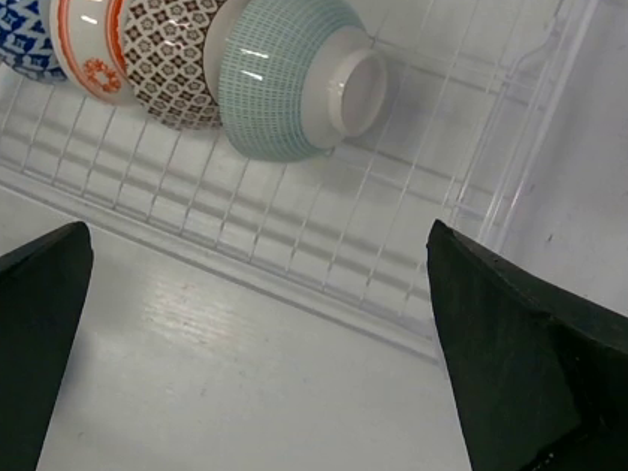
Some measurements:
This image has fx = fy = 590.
Q: Pushing the orange-red patterned bowl at (100, 5) from its left side in the image, would it travel toward the middle or the edge of the photo?
A: The middle.
Q: Does dragging the grey-brown patterned bowl at (178, 35) rightward take it away from the middle of the image?
A: No.
